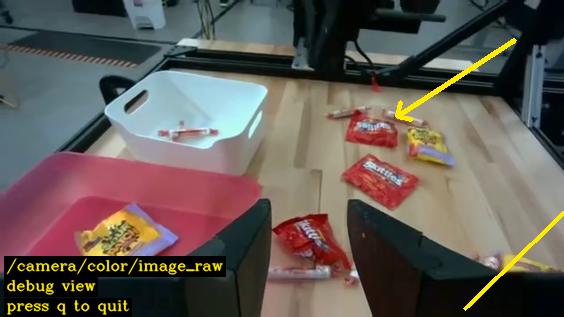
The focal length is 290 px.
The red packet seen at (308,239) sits 209 mm from the gripper's fingertips.
